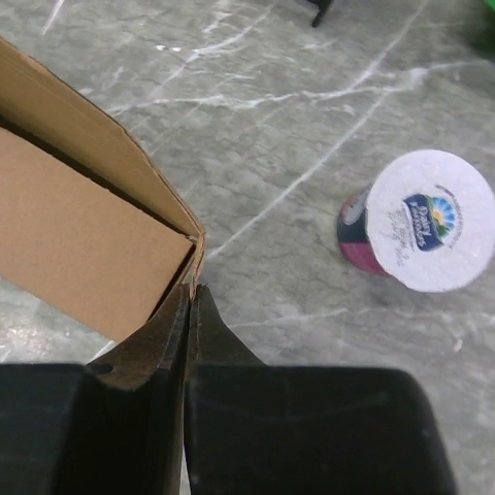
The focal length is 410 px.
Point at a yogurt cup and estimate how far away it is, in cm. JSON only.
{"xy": [421, 227], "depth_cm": 20.6}
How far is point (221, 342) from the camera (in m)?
0.09
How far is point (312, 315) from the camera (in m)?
0.26
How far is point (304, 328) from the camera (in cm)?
26.2
